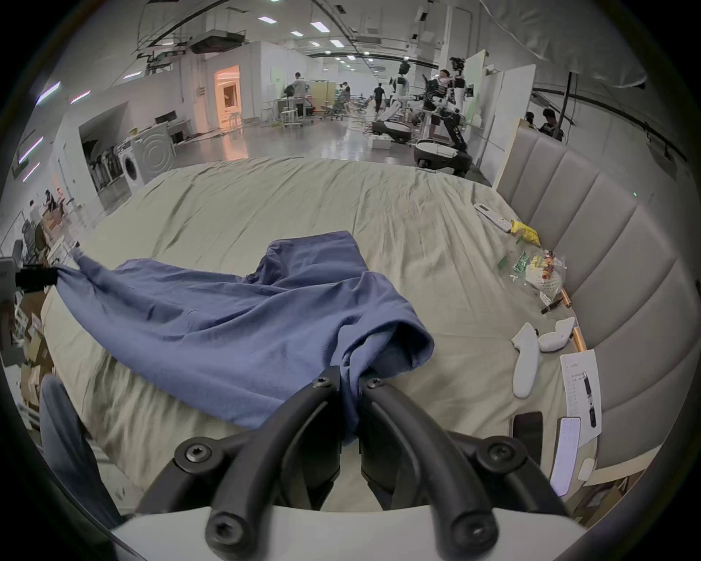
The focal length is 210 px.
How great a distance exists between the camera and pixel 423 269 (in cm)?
38.7

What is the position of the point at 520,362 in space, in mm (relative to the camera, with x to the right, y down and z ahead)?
(282, 136, 251)

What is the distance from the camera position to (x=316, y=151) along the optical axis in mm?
2618

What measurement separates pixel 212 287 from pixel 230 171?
0.682 meters

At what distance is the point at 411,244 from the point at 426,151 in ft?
7.266

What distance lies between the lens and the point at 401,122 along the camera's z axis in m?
3.129

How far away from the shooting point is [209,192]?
57.4 centimetres

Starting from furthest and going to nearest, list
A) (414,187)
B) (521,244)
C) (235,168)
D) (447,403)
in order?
(235,168) → (414,187) → (521,244) → (447,403)

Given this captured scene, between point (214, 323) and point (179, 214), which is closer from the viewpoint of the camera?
point (214, 323)

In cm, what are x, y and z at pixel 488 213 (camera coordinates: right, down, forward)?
(45.3, -22.1, 56.3)

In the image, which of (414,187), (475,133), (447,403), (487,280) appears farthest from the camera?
(475,133)

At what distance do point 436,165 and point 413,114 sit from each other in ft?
7.076

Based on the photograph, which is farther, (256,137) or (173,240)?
(256,137)

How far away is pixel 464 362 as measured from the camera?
0.883ft

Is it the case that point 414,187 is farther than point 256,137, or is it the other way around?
point 256,137

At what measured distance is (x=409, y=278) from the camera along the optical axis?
0.369 m

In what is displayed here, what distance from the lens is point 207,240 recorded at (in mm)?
406

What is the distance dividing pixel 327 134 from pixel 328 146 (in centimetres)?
95.7

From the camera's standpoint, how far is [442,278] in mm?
374

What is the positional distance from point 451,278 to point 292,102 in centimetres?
599.1

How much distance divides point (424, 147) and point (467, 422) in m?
2.627

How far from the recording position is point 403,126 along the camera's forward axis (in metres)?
2.912

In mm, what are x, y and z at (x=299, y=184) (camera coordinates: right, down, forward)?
(-163, -306, 602)
